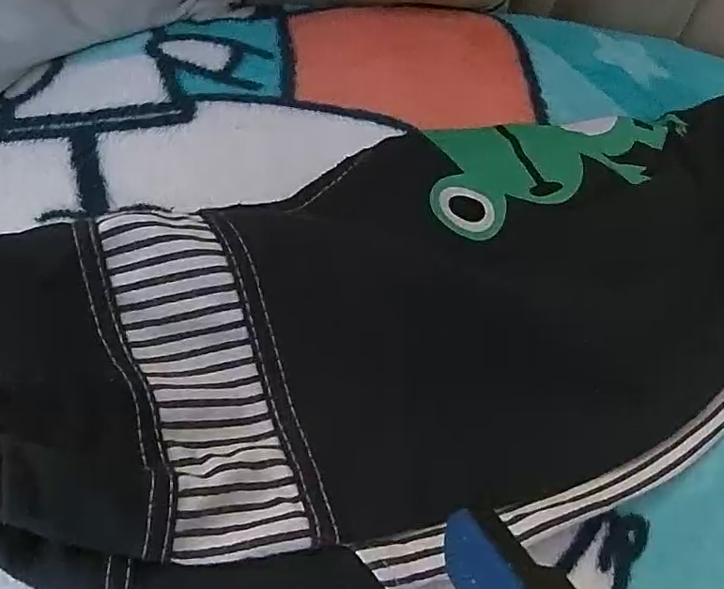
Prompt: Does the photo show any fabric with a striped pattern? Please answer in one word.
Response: Yes

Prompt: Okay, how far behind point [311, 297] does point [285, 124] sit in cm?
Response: 7.7cm

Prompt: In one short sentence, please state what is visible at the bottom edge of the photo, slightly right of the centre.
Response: It is a blue and black object that appears to be a gripper finger.

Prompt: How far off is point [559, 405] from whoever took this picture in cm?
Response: 20.2cm

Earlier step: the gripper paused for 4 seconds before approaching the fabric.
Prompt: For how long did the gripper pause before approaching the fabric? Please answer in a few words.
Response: 4 seconds

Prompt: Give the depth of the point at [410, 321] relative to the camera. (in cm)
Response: 19.9cm

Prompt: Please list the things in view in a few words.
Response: Black garment, patterned towel or blanket, gripper tip

